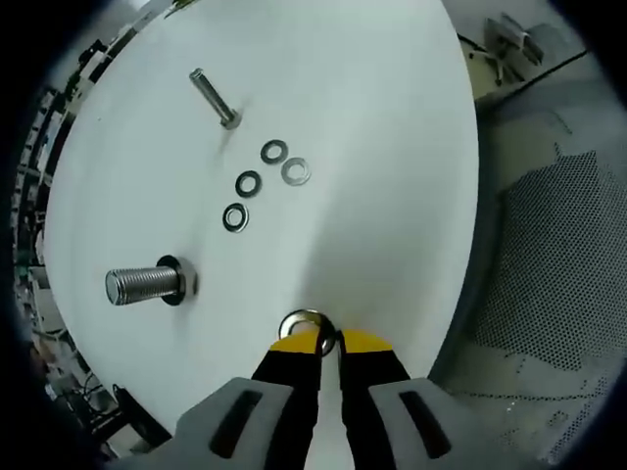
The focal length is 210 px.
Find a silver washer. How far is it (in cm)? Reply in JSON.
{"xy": [295, 162], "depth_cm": 13.1}
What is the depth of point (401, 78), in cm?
13.4
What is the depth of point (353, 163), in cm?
13.0
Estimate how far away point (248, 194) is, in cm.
13.0
